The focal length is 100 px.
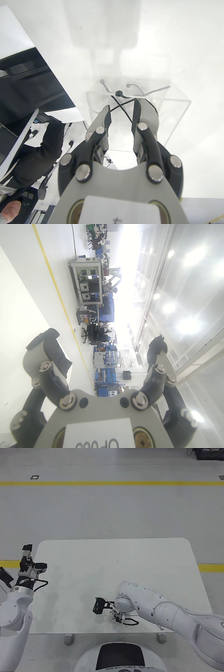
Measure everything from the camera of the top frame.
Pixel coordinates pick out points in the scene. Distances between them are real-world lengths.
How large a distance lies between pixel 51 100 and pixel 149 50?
0.59m

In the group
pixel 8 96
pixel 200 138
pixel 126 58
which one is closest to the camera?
pixel 126 58

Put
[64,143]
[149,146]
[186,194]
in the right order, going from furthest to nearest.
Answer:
[64,143]
[186,194]
[149,146]

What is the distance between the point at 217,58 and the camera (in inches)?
3.33

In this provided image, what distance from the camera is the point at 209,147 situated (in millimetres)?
170

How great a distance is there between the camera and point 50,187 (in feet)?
8.29

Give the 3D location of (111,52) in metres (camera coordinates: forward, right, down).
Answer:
(0.099, -0.001, -0.065)

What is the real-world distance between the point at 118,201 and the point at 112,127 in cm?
12.6

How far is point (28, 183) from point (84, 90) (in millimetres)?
1039

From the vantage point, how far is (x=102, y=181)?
59 millimetres

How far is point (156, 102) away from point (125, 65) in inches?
2.59

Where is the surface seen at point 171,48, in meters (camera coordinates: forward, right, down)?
(0.087, 0.061, -0.065)

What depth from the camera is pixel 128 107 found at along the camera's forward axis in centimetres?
14.1

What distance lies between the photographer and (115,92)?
0.420 feet

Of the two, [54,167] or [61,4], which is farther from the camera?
[54,167]

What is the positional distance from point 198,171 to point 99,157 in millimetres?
290

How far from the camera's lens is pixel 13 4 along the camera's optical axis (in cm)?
8.7

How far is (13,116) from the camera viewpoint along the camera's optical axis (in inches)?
18.37

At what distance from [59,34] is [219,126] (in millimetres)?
247

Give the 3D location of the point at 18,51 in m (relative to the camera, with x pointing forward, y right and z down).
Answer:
(0.419, -0.383, -0.256)

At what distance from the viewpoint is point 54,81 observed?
0.52 m

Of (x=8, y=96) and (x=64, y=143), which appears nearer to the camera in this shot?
(x=8, y=96)

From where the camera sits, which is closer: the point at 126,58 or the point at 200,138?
the point at 126,58
